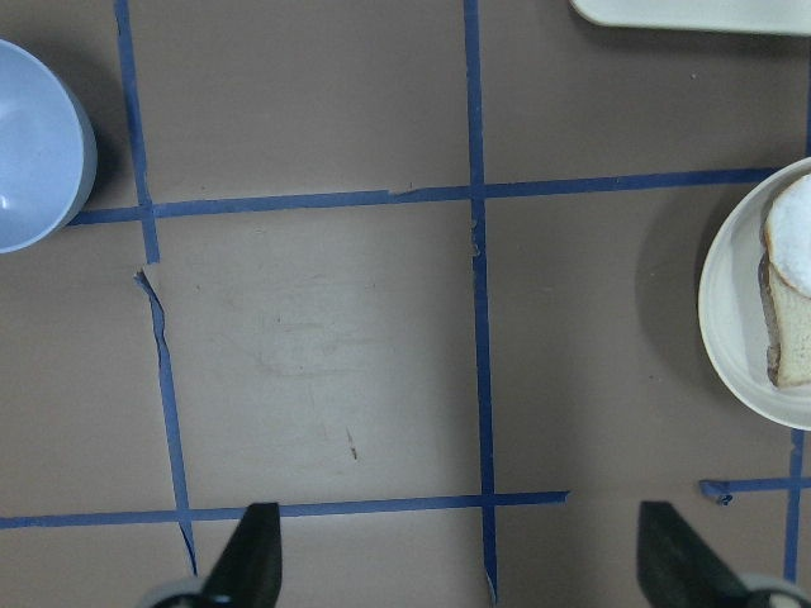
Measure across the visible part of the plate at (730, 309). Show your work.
Real size ≈ 15.6 cm
Edges: (754, 189), (754, 409)
Size in the image = 409 − 189 = 220 px
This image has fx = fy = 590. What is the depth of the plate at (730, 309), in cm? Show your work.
Depth = focal length × real size ÷ size in the image = 590 × 15.6 ÷ 220 = 41.8 cm
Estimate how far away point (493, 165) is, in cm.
42.1
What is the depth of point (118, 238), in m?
0.429
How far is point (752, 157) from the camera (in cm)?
42.0
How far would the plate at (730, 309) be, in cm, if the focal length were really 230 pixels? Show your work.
Depth = focal length × real size ÷ size in the image = 230 × 15.6 ÷ 220 = 16.3 cm
